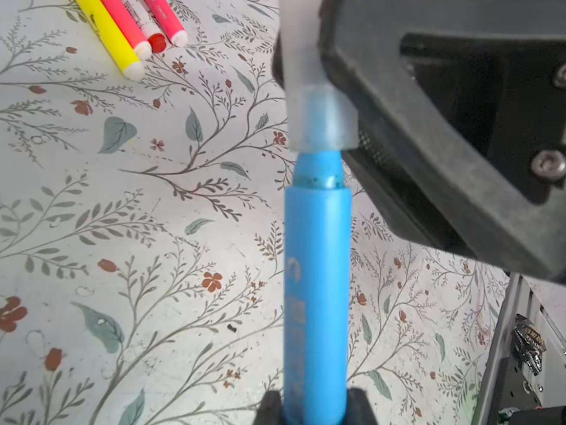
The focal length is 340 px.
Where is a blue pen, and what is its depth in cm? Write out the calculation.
Position in the image: (327, 271)
Endpoints: (285, 231), (350, 230)
Apparent size = sqrt((350 - 285)**2 + (231 - 230)**2) = 65 px
Real size ~ 1.4 cm
Distance = focal length * real size / apparent size = 340 * 1.4 / 65 = 7.3 cm
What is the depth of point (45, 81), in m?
0.22
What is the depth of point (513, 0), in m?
0.08
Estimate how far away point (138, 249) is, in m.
0.21
